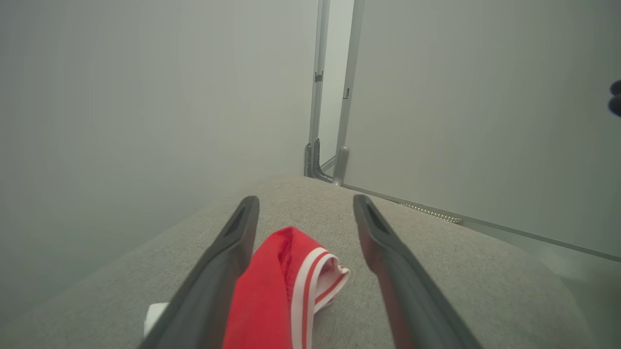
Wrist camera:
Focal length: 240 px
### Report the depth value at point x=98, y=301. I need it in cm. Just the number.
21.1

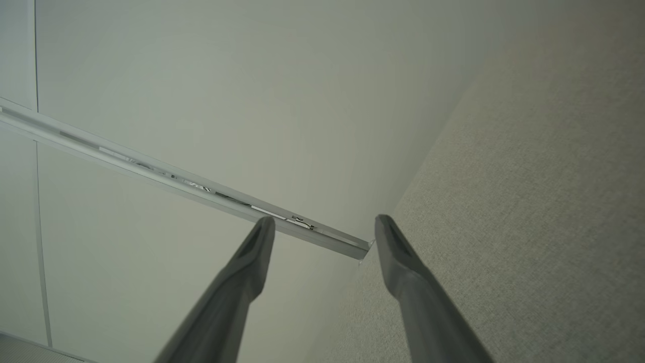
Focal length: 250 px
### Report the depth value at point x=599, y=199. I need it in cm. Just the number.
14.7

